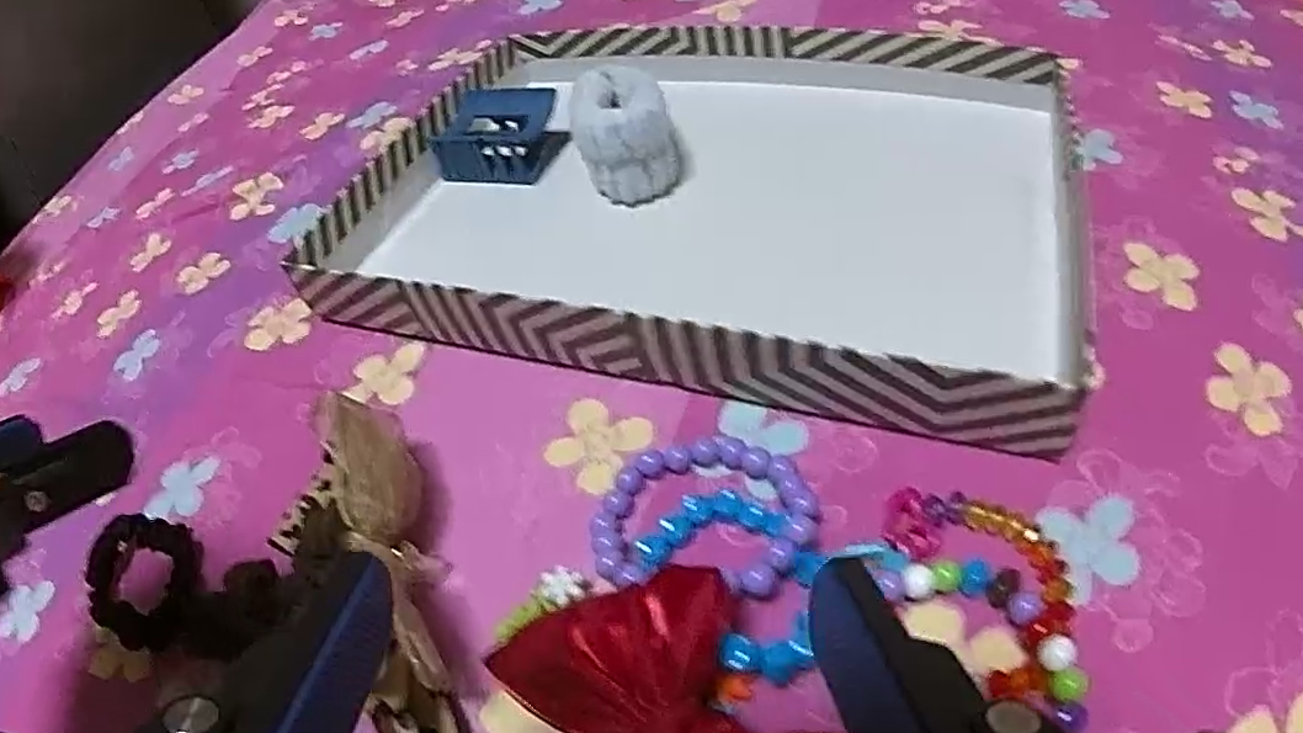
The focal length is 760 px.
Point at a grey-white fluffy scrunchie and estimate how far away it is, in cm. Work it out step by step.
Position in the image: (626, 138)
Opposite edges: (579, 153), (672, 114)
Span in the image = sqrt((672 - 579)^2 + (153 - 114)^2) = 101 px
Real span ≈ 4.6 cm
Depth = focal length * real span / span in the image = 760 * 4.6 / 101 = 34.6 cm
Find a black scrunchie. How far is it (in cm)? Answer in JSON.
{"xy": [143, 582], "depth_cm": 26.9}
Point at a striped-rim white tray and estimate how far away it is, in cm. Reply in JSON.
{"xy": [691, 354], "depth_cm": 24.6}
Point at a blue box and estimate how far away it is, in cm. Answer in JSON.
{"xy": [500, 134], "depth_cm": 39.3}
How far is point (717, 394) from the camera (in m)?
0.261
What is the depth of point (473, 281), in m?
0.344
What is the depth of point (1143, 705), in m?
0.150
